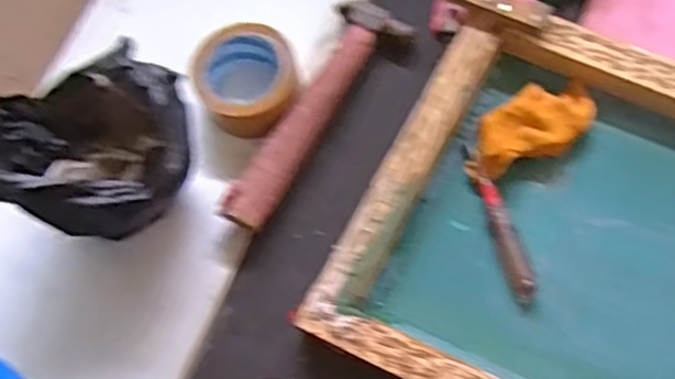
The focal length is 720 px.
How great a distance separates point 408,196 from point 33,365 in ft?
1.18

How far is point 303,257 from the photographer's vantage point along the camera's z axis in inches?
25.87

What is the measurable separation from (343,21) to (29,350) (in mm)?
423

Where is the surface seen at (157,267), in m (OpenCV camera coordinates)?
(-0.160, 0.074, 0.667)

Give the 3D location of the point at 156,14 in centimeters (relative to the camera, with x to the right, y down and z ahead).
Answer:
(-18.0, -17.4, 78.7)

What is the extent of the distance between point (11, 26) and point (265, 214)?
0.38 metres

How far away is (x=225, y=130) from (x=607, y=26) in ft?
1.26

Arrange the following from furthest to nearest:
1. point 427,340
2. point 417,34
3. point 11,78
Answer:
point 11,78
point 417,34
point 427,340

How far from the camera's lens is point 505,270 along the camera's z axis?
622 mm

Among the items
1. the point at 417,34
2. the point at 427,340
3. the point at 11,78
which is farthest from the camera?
the point at 11,78

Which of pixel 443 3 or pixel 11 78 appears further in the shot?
pixel 11 78

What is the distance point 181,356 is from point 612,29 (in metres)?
0.52

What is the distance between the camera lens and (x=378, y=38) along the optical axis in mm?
716

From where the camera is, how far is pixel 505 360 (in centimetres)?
60.6

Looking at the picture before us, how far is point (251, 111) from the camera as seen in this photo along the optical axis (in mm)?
681

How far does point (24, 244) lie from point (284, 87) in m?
0.28

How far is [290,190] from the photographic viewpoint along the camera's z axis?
669 millimetres

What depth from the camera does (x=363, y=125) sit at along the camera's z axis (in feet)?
2.25

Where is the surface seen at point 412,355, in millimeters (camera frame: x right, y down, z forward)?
(64, 139, 581)

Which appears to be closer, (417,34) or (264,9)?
(417,34)

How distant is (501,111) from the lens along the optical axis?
2.141 feet

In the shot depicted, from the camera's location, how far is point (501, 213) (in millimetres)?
637

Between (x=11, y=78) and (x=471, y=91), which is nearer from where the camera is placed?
(x=471, y=91)
